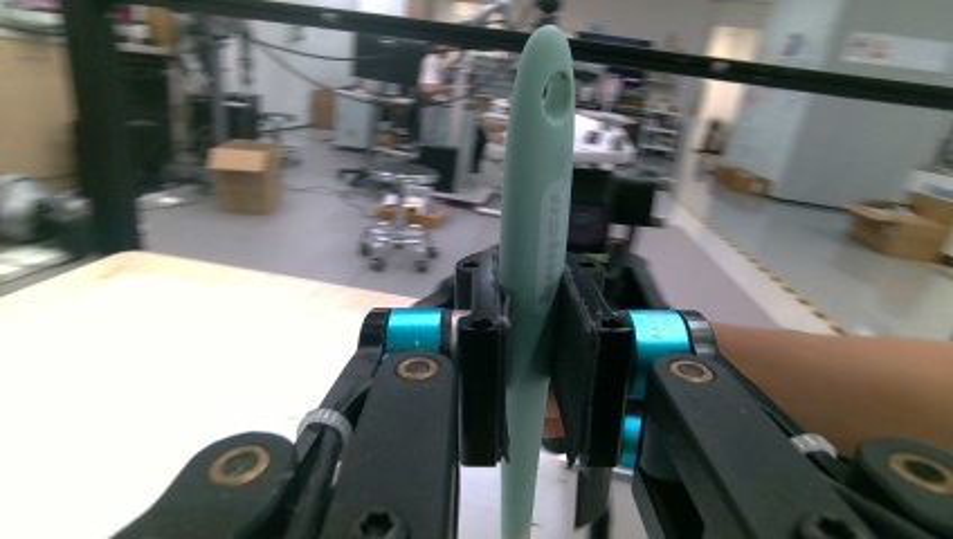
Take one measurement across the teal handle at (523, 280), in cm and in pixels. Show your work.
True size ≈ 1.1 cm
Edge pixels: (499, 279), (558, 283)
Apparent size = √((558 − 499)² + (283 − 279)²) = 59 px
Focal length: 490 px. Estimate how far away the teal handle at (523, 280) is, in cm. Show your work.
Depth = focal length × true size ÷ apparent size = 490 × 1.1 ÷ 59 = 9.1 cm
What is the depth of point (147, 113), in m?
3.012
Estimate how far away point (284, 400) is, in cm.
39.2
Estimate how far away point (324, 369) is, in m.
0.441
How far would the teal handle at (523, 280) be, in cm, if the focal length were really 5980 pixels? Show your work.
Depth = focal length × true size ÷ apparent size = 5980 × 1.1 ÷ 59 = 111.5 cm
